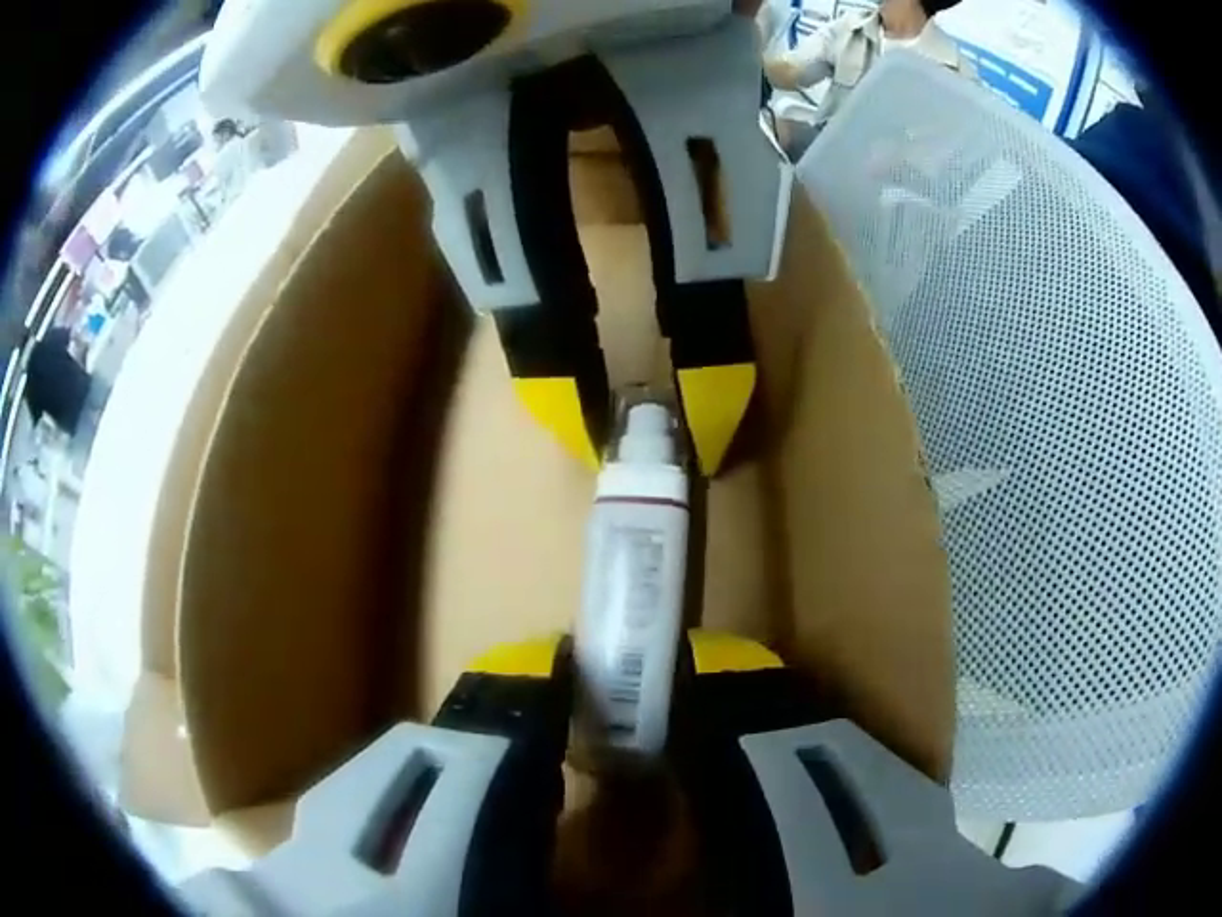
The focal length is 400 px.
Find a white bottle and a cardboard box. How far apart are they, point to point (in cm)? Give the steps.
White bottle: at (625, 648), depth ~ 9.7 cm
Cardboard box: at (384, 526), depth ~ 13.4 cm
Offset across the image ~ 9.6 cm
Depth offset = 13.4 - 9.7 = 3.7 cm
Straight-line distance = sqrt(offset across the image**2 + depth offset**2) = sqrt(9.6**2 + 3.7**2) = 10.3 cm
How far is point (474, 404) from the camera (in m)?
0.160
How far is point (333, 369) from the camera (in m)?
0.110
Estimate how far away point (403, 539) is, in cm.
13.7
